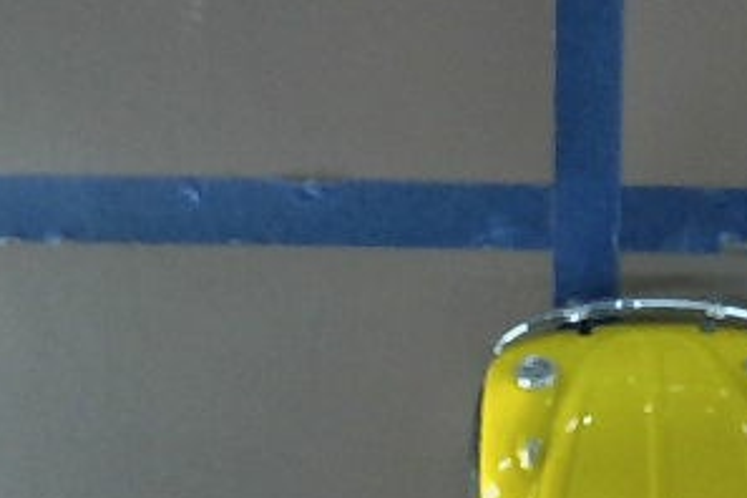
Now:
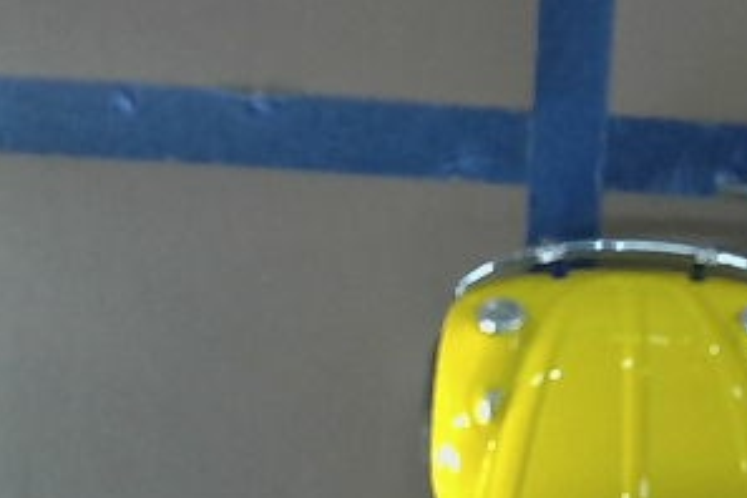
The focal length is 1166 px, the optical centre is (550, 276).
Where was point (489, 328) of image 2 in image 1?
[525, 384]
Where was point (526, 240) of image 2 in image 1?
[554, 301]
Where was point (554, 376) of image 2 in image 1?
[586, 421]
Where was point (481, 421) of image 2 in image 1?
[523, 465]
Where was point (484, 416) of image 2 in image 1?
[525, 460]
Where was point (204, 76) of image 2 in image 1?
[262, 168]
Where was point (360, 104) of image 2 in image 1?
[401, 186]
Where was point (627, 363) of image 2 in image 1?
[649, 409]
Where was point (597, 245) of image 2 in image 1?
[617, 304]
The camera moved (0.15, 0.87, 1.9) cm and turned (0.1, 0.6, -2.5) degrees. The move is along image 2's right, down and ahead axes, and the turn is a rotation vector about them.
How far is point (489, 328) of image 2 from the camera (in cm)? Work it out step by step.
Same point in image 1: (525, 384)
Lens distortion: small
Without the rotation = (525, 384) rotated by (-0.1, -0.6, 2.5) degrees = (508, 385)
Disparity in y = 385 - 328 = 57 px
Pixels from centre = 385 - 276 = 109 px
Depth = (focal length × move down - pixels from centre × move ahead) / disparity = (1166 × 0.87 - 109 × 1.9) / 57 = (1014.42 - 207.1) / 57 = 807.32 / 57 = 14.2 cm
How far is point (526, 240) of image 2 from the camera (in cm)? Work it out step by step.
Same point in image 1: (554, 301)
Lens distortion: small
Without the rotation = (554, 301) rotated by (-0.1, -0.6, 2.5) degrees = (541, 303)
Disparity in y = 303 - 240 = 63 px
Pixels from centre = 303 - 276 = 27 px
Depth = (focal length × move down - pixels from centre × move ahead) / disparity = (1166 × 0.87 - 27 × 1.9) / 63 = (1014.42 - 51.3) / 63 = 963.12 / 63 = 15.3 cm
